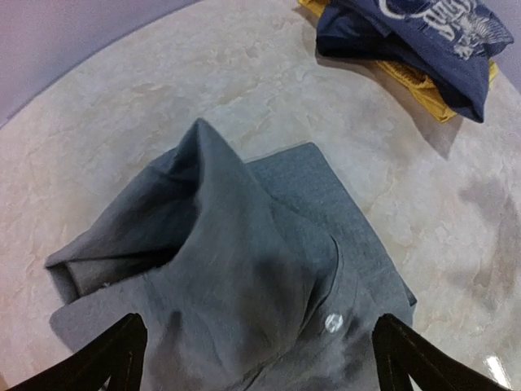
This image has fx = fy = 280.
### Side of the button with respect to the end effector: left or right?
Right for the button.

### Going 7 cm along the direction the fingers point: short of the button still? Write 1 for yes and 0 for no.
0

